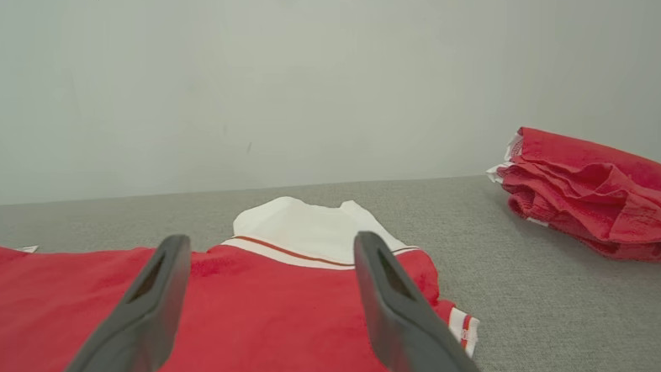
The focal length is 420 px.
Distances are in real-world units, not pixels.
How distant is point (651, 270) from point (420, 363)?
31.9 cm

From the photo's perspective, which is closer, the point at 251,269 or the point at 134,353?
the point at 134,353

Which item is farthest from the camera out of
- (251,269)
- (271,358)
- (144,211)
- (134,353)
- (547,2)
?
(547,2)

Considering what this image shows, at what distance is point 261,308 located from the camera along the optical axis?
0.27 metres

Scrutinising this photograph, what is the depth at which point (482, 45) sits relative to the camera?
619 millimetres

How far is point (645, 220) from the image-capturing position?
288 mm

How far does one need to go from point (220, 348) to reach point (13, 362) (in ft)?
0.46

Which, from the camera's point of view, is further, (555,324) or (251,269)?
(251,269)

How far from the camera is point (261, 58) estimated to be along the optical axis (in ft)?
2.05

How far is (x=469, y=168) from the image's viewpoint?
681mm

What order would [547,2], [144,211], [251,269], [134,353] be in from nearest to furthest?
[134,353] < [251,269] < [144,211] < [547,2]

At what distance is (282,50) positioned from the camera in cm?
62.0

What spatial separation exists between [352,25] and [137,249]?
0.44 meters

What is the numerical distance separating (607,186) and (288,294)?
0.24m

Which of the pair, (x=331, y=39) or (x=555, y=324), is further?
(x=331, y=39)

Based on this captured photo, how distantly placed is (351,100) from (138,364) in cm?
60.2

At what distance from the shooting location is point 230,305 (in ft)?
0.91

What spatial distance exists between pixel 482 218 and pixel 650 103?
1.440 ft

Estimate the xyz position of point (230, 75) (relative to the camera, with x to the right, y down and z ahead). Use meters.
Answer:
(-0.153, -0.167, 0.632)

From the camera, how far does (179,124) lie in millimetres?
660

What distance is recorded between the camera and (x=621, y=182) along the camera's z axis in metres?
0.31

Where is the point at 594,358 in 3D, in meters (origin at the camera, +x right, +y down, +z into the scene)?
(0.150, 0.098, 0.237)

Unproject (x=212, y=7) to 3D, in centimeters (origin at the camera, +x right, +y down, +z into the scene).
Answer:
(-16.8, -25.1, 59.9)
